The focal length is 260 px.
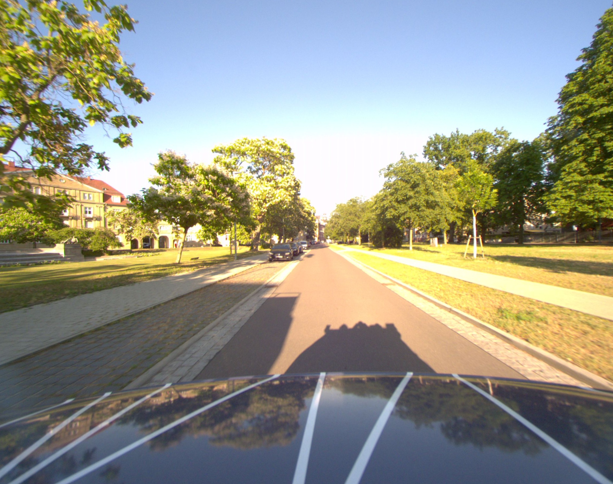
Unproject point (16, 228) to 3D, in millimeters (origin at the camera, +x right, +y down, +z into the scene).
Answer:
(-54651, -2578, 52880)

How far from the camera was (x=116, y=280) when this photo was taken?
10.4 m

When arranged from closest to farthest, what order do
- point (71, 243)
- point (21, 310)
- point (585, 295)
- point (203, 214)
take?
point (585, 295)
point (21, 310)
point (203, 214)
point (71, 243)

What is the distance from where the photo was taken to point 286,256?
19641mm

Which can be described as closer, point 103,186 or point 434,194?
point 434,194

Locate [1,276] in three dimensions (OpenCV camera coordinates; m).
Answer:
(-24.27, 2.74, 22.34)

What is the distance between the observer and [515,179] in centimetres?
3517

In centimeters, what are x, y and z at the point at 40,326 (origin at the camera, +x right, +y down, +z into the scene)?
(-523, 168, 547)

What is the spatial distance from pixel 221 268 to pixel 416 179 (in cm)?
1665

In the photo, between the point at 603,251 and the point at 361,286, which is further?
the point at 603,251

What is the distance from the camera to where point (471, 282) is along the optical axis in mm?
8156

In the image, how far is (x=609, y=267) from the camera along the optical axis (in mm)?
9591

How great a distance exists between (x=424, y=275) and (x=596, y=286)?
4.88 meters

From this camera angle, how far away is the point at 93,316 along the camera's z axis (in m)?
6.14

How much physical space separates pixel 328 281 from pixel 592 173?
24.2 meters

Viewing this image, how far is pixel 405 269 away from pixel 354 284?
4193mm

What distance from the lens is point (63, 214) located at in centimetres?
788

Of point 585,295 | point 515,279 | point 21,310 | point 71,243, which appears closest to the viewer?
point 585,295

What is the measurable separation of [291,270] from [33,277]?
67.0 ft

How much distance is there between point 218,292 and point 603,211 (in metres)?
25.1

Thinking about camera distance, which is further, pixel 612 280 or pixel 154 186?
pixel 154 186

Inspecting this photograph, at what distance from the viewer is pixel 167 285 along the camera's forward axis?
10028mm

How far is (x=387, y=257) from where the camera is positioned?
19771 mm
